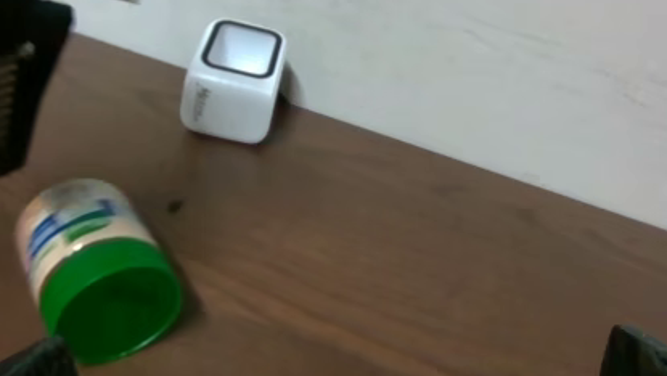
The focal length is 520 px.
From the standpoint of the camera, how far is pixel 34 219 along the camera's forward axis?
0.885ft

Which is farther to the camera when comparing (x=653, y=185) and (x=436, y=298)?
(x=653, y=185)

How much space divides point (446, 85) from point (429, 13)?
3.10 inches

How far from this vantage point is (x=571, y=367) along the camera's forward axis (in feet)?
1.181

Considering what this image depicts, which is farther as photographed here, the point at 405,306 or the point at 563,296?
the point at 563,296

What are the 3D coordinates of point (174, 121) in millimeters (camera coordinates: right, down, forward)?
(-159, -67, 521)

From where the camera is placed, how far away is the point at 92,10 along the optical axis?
642 millimetres

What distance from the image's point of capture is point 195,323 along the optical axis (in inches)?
12.26

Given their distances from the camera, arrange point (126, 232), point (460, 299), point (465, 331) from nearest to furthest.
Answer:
point (126, 232), point (465, 331), point (460, 299)

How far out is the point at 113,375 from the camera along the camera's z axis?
270 millimetres

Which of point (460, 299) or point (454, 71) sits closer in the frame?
point (460, 299)

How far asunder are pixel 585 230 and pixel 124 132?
18.28 inches

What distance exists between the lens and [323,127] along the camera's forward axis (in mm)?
590

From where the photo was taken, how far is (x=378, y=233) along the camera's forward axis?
44.0 cm

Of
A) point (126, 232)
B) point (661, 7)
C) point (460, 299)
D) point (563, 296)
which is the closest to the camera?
point (126, 232)

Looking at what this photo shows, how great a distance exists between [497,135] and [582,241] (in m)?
0.145

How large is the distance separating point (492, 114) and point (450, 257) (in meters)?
0.209

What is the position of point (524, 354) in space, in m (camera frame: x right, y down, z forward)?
(0.132, 0.115, 0.359)

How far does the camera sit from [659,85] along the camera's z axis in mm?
519

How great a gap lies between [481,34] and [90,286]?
17.59 inches

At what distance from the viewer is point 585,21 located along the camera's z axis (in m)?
0.509

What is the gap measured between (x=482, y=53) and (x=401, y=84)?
92mm

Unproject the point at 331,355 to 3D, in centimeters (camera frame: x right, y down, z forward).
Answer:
(-0.1, 10.2, 31.7)
